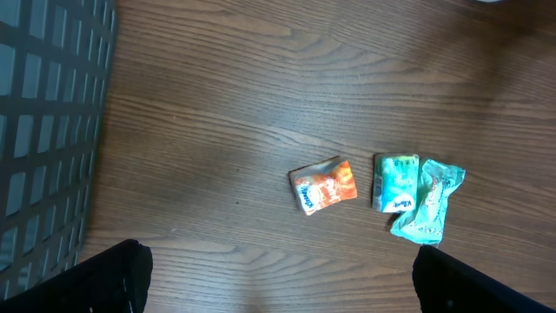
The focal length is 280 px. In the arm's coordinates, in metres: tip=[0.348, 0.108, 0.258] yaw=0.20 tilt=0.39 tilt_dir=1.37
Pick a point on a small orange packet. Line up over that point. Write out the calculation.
Small orange packet: at (323, 182)
Where the gripper would land: (245, 162)
Offset right in the image ≈ 0.092 m
Offset up in the image ≈ -0.021 m
Image right, in the arm's axes = (cos(yaw), sin(yaw)) = (cos(0.20), sin(0.20)) = (0.980, 0.199)
Image up, in the arm's axes = (-sin(yaw), cos(yaw)) = (-0.199, 0.980)
Move = offset right · image right + offset up · image up = 0.092 · (0.980, 0.199) + (-0.021) · (-0.199, 0.980) = (0.094, -0.002) m
Target = tip + move = (0.348, 0.108) + (0.094, -0.002) = (0.442, 0.106) m
Distance to move = √(0.094² + (-0.002)²) = 0.094 m
Lined up before moving (within 0.02 m)? 0.094 ≥ 0.02, so no
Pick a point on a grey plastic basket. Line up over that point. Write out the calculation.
Grey plastic basket: at (58, 33)
Where the gripper would land: (245, 162)
Offset right in the image ≈ -0.131 m
Offset up in the image ≈ 0.106 m
Image right, in the arm's axes = (cos(yaw), sin(yaw)) = (cos(0.20), sin(0.20)) = (0.980, 0.199)
Image up, in the arm's axes = (-sin(yaw), cos(yaw)) = (-0.199, 0.980)
Move = offset right · image right + offset up · image up = -0.131 · (0.980, 0.199) + 0.106 · (-0.199, 0.980) = (-0.149, 0.078) m
Target = tip + move = (0.348, 0.108) + (-0.149, 0.078) = (0.199, 0.186) m
Distance to move = √((-0.149)² + 0.078²) = 0.168 m
Lined up before moving (within 0.02 m)? 0.168 ≥ 0.02, so no
